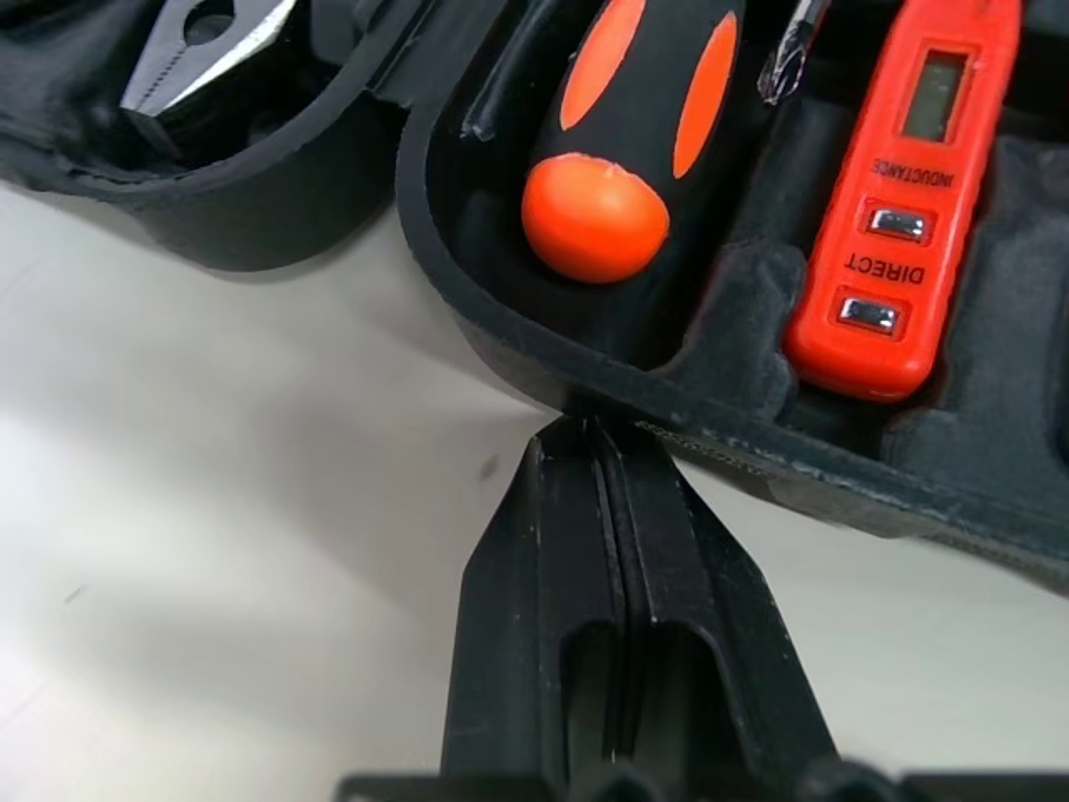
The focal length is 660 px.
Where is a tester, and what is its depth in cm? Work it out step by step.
Pixel: (871, 321)
Edges: (842, 173), (973, 208)
Apparent span = sqrt((973 - 842)^2 + (208 - 173)^2) = 136 px
Physical span ≈ 1.7 cm
Depth = focal length * physical span / apparent span = 660 * 1.7 / 136 = 8.2 cm
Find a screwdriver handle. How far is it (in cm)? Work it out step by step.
Pixel: (622, 149)
Edges: (553, 106), (705, 154)
Apparent span = sqrt((705 - 553)^2 + (154 - 106)^2) = 159 px
Physical span ≈ 2.4 cm
Depth = focal length * physical span / apparent span = 660 * 2.4 / 159 = 10.0 cm
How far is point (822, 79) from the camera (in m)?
0.107
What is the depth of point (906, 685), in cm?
8.3
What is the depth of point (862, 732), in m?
0.081
